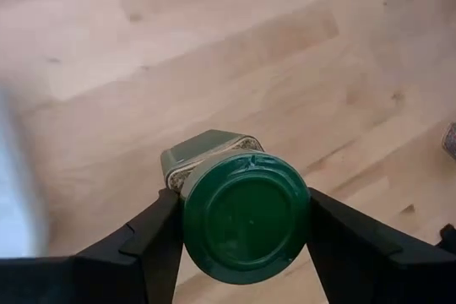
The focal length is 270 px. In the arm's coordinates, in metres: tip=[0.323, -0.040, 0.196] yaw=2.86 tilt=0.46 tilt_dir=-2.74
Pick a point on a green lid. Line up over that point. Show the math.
Green lid: pixel (246, 219)
Where the gripper would land: (238, 202)
Gap right in the picture ≈ -0.007 m (measured in the arm's xy plane; from this camera angle, the point appears right of the landing spot)
Gap up in the picture ≈ 0.000 m
Picture right, in the arm's axes = (cos(yaw), sin(yaw)) = (cos(2.86), sin(2.86)) = (-0.961, 0.278)
Picture up, in the arm's axes = (-sin(yaw), cos(yaw)) = (-0.278, -0.961)
Move = gap right · picture right + gap up · picture up = -0.007 · (-0.961, 0.278) + 0.000 · (-0.278, -0.961) = (0.007, -0.002) m
New position = tip + move = (0.323, -0.040) + (0.007, -0.002) = (0.330, -0.042) m
Length of the move = √(0.007² + (-0.002)²) = 0.007 m
Already lined up (within 0.02 m)? 0.007 < 0.02, so yes
